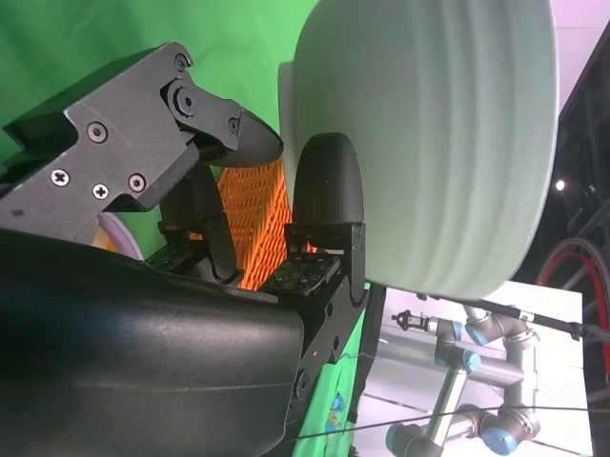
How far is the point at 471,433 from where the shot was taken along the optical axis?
60.29 inches

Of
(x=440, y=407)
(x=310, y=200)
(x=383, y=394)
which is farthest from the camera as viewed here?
(x=383, y=394)

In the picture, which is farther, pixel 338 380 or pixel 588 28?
pixel 588 28

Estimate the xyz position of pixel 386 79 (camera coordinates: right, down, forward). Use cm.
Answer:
(3.2, -6.3, 15.5)

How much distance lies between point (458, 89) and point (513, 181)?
0.142 ft

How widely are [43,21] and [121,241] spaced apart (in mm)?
134

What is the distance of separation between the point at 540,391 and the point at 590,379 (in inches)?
130.20

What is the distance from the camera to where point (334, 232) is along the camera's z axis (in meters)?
0.13

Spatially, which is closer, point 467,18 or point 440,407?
point 467,18

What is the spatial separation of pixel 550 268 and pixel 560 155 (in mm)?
1588

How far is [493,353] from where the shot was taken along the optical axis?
1.68 metres

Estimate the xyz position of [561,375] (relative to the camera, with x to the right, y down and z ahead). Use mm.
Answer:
(1248, 733, 1809)

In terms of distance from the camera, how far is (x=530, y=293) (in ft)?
6.38

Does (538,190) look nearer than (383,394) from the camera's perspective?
Yes

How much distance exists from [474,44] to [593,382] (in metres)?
5.43

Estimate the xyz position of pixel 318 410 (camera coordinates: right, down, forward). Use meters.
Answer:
(0.021, 0.408, 0.818)

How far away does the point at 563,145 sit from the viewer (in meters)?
5.04

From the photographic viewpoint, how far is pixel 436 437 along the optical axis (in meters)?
1.31

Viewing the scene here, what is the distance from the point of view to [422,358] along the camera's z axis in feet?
5.49

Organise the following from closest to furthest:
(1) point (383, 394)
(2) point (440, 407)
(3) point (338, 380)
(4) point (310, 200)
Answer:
(4) point (310, 200)
(3) point (338, 380)
(2) point (440, 407)
(1) point (383, 394)

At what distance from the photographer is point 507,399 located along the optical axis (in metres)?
1.56

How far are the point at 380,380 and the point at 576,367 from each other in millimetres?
965

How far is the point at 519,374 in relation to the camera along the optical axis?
5.181ft
